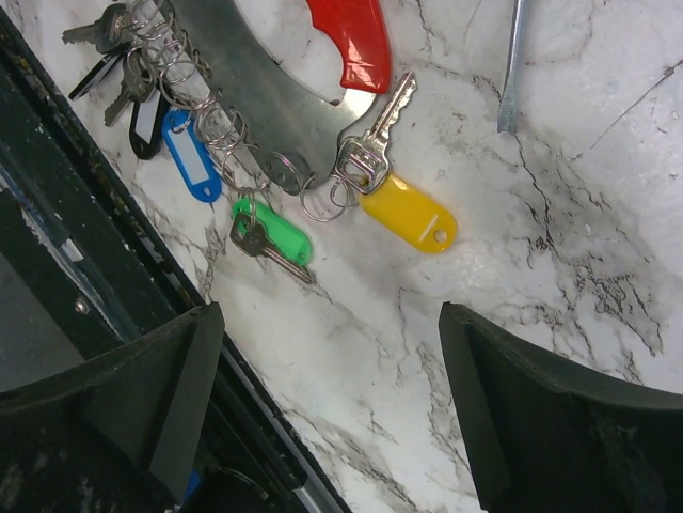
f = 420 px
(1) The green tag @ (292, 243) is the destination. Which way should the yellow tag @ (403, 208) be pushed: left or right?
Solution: left
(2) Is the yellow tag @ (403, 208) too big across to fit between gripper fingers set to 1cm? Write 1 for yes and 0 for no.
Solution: 1
